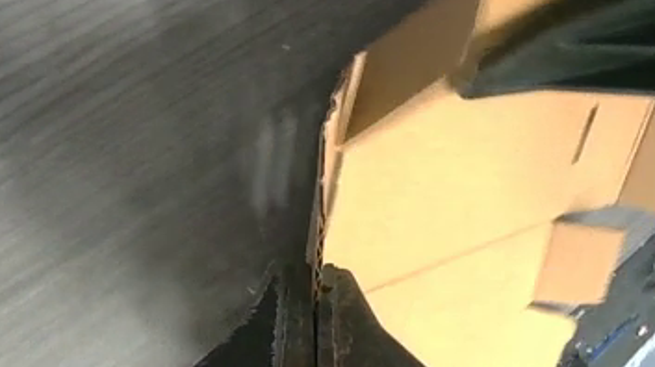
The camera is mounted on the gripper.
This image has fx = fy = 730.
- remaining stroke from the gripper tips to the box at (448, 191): 0.095 m
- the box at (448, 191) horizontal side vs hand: right
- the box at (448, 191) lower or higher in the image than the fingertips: higher
